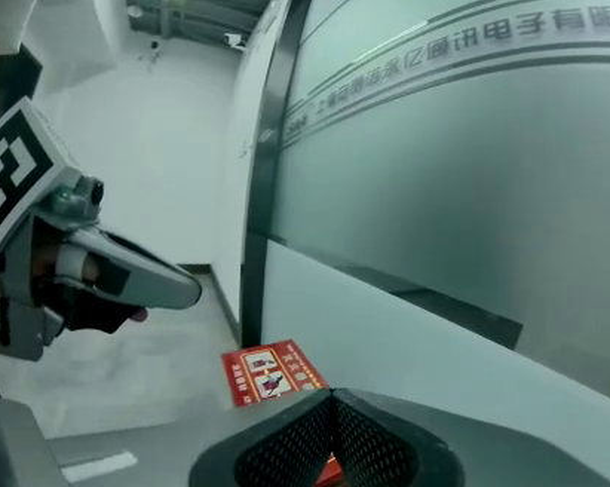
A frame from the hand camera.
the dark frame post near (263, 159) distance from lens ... 108.1 cm
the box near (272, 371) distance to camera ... 43.7 cm
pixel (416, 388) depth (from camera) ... 33.1 cm
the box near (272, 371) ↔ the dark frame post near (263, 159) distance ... 94.9 cm
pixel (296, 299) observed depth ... 80.8 cm
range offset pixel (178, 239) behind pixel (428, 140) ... 243.2 cm
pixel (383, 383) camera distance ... 40.2 cm
